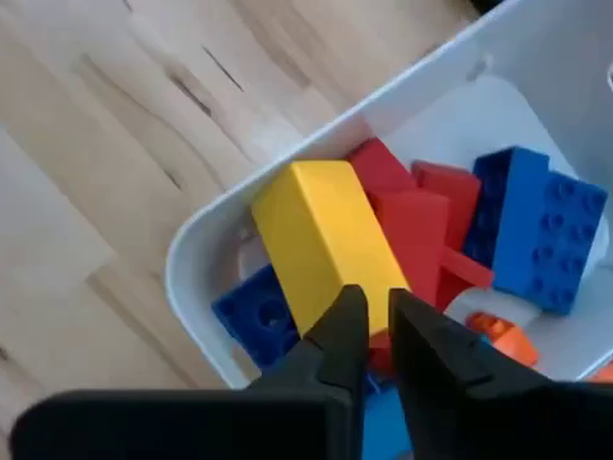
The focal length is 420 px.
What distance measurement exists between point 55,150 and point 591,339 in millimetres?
265

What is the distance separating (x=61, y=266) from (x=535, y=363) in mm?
230

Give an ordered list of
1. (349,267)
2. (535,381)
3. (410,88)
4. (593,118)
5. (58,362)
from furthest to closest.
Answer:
1. (58,362)
2. (593,118)
3. (410,88)
4. (349,267)
5. (535,381)

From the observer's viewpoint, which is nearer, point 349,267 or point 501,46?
point 349,267

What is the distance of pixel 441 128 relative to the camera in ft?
0.695

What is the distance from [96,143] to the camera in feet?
0.704

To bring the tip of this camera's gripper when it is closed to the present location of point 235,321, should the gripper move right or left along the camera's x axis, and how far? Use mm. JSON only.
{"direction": "left", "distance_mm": 44}

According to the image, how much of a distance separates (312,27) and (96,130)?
122mm

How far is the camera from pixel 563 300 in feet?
0.614

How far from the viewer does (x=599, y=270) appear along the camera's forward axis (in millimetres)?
207

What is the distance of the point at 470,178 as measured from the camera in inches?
7.47

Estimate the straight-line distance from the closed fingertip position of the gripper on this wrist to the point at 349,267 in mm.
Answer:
23

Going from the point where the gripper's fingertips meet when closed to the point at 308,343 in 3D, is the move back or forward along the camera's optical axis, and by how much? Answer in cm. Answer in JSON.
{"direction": "back", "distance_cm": 3.5}

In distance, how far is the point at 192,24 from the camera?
21.7 cm

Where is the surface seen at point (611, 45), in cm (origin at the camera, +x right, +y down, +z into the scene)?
(12.1, -7.4, 15.5)

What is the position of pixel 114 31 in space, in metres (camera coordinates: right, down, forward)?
(-0.097, -0.100, 0.216)

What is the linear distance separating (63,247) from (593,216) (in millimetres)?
260

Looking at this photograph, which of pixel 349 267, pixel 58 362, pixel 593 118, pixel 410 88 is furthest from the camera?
pixel 58 362

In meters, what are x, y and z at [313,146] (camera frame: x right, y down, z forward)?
(0.003, -0.028, 0.139)

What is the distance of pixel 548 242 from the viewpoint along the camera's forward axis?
0.186m

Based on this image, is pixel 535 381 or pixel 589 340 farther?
pixel 589 340

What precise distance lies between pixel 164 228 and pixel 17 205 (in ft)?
0.234

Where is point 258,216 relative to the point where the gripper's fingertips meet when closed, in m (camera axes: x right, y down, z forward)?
(-0.036, -0.024, 0.042)

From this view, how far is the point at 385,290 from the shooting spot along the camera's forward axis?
5.20 inches

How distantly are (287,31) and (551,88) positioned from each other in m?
0.135

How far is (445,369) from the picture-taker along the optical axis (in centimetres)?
6.4

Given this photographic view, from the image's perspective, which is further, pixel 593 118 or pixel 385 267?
pixel 593 118
